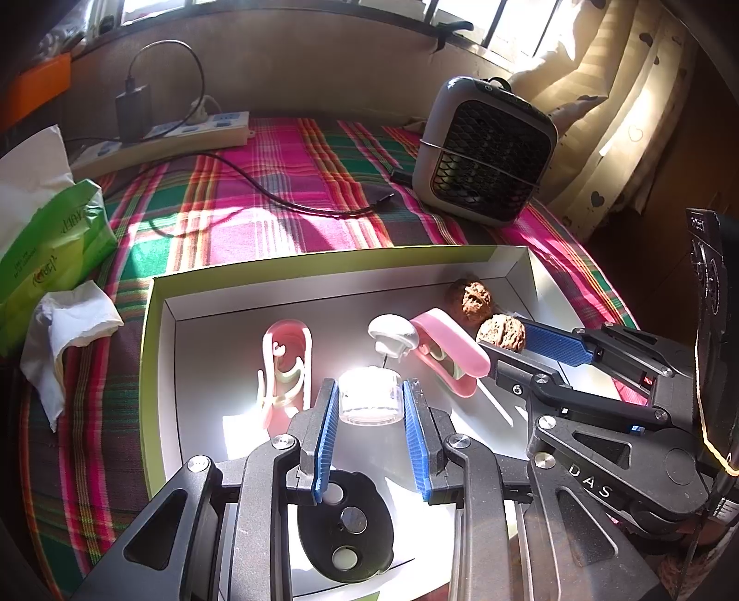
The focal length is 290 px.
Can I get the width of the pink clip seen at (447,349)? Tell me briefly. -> Best guess: 25 millimeters.
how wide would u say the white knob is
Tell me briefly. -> roughly 20 millimeters
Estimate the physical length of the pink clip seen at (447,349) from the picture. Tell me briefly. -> Somewhere around 43 millimeters.
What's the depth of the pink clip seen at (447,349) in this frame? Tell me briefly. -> Estimated at 131 millimeters.
